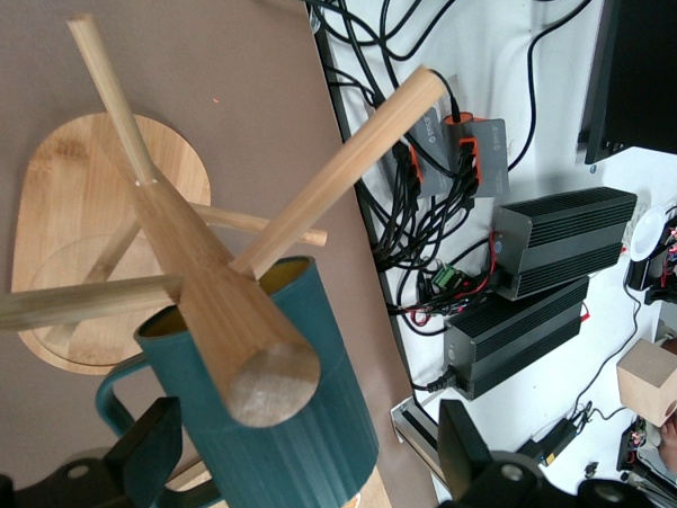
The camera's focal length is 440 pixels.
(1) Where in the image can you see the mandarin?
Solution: No mandarin in view, so I can't say.
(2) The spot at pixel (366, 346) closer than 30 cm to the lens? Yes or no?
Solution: no
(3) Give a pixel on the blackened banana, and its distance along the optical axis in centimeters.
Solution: I'd need a view that shows the blackened banana, and this one doesn't.
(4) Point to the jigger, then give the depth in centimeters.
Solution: This photo doesn't show any jigger.
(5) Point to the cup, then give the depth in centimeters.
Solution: (310, 468), 16.6 cm
